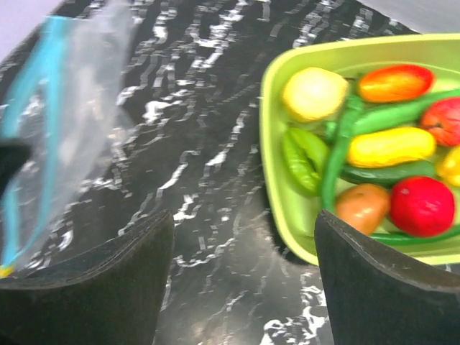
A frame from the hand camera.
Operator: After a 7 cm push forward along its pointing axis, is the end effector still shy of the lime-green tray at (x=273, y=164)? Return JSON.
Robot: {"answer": true}
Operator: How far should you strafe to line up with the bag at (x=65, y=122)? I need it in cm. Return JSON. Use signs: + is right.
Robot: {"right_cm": -26.7}
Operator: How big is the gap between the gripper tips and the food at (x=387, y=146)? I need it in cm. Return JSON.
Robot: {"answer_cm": 31.8}
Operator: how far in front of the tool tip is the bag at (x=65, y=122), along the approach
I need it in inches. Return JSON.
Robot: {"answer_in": 11.0}
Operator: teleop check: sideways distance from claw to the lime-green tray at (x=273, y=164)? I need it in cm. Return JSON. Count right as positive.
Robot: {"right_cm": 3.4}
